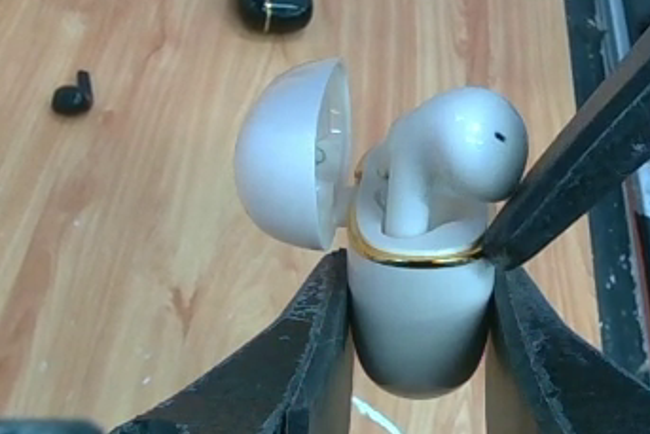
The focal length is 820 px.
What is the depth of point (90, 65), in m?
0.423
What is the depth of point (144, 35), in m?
0.446
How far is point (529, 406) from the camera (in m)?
0.087
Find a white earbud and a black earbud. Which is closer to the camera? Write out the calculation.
White earbud: pixel (459, 141), depth ≈ 10.6 cm
Black earbud: pixel (72, 97), depth ≈ 39.6 cm
Comparison: 10.6 < 39.6
Closer: white earbud
